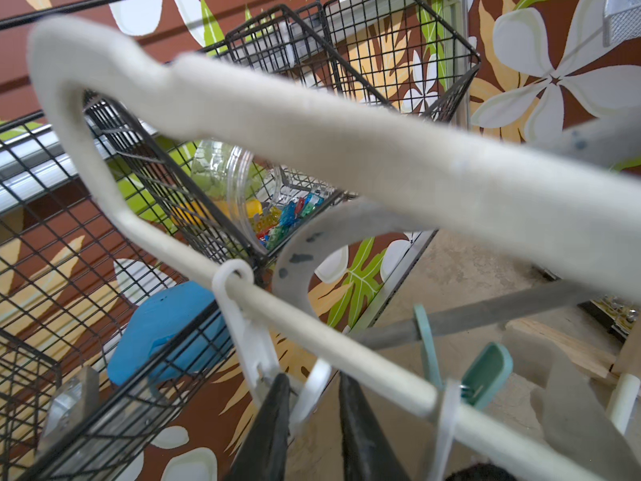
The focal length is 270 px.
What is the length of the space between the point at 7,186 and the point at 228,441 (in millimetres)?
331

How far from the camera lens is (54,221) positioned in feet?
0.60

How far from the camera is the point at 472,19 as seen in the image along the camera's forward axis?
48.5cm

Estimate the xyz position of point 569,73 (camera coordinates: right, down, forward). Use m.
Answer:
(0.412, -0.259, 0.447)

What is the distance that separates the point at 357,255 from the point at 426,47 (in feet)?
1.19

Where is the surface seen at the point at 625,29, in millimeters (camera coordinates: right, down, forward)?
(339, -220, 300)

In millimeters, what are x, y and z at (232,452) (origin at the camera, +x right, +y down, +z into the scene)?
(-114, 254, 347)

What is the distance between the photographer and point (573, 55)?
431mm

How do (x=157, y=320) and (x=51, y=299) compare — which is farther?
(x=51, y=299)

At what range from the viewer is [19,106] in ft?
0.53

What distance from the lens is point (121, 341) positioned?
0.492ft

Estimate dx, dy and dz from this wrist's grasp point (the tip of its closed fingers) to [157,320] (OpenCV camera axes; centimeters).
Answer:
(-9.3, -0.6, 5.8)

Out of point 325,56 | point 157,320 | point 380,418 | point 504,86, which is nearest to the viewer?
point 157,320

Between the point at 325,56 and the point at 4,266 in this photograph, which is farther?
the point at 325,56

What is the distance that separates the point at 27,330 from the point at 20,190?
0.306 feet

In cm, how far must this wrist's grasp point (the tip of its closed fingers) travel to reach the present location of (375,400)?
31.3

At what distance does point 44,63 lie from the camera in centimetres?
6.3

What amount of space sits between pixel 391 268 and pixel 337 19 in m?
0.39

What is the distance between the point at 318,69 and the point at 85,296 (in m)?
0.30

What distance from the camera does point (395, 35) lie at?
1.314 ft

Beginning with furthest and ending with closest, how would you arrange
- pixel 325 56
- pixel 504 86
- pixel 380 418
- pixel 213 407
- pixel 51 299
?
pixel 504 86 → pixel 380 418 → pixel 213 407 → pixel 325 56 → pixel 51 299

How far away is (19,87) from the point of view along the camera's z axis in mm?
161

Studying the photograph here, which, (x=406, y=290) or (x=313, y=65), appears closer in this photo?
(x=313, y=65)

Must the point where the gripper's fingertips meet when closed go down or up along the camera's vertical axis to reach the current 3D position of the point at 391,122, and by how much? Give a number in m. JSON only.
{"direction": "up", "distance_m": 0.067}

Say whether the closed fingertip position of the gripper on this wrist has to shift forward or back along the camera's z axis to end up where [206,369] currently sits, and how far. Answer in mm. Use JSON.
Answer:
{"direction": "forward", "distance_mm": 38}

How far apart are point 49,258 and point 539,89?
2.310 ft

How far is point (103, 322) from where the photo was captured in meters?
0.22
